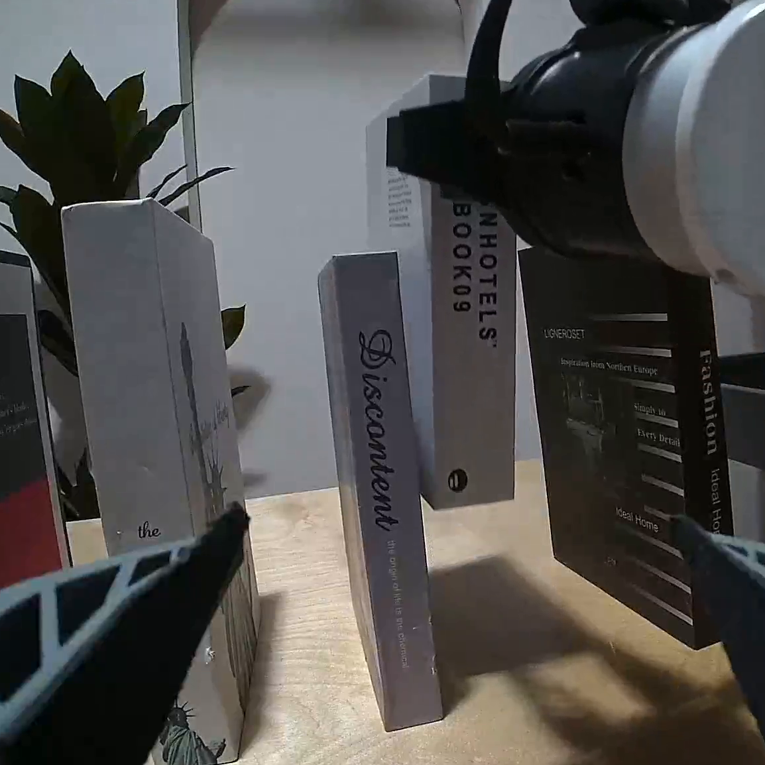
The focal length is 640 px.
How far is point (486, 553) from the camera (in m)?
0.541
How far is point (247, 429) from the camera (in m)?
1.775
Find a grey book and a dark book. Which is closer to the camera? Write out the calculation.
Grey book: pixel (360, 284), depth ≈ 29.6 cm
Dark book: pixel (620, 335), depth ≈ 39.1 cm
Compare the depths: 29.6 < 39.1
Answer: grey book
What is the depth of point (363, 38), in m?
1.804
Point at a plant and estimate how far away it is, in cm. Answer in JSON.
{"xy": [83, 138], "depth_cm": 119.1}
